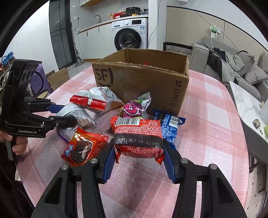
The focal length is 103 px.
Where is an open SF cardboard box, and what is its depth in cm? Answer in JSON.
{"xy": [142, 80], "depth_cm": 19.2}
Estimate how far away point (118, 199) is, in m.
0.12
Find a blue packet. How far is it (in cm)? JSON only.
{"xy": [169, 125], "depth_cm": 19.0}
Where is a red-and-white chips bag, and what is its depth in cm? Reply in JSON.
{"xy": [95, 100], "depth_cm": 18.7}
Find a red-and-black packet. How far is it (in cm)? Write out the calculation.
Location: (138, 132)
Opposite edges: (114, 139), (163, 141)
Size in the image = sqrt((163 - 114)^2 + (141 - 139)^2) = 49 px
Physical size: about 5.1 cm
Distance = focal length * physical size / size in the image = 103 * 5.1 / 49 = 10.7 cm
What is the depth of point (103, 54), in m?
1.93
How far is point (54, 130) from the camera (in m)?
0.21
